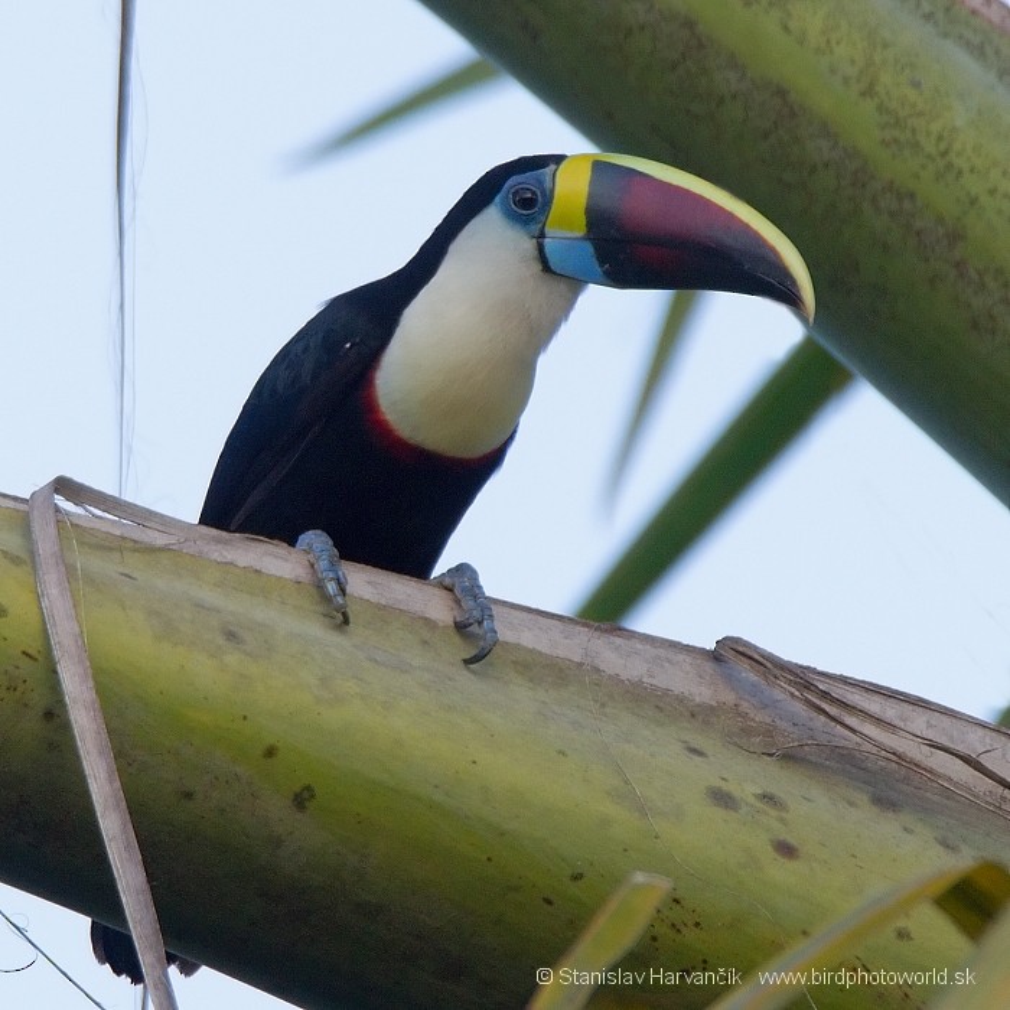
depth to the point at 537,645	38 inches
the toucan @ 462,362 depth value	53 inches
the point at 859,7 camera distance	39 inches
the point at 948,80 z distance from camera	39 inches
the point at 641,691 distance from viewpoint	38 inches
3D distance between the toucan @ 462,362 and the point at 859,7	16 inches
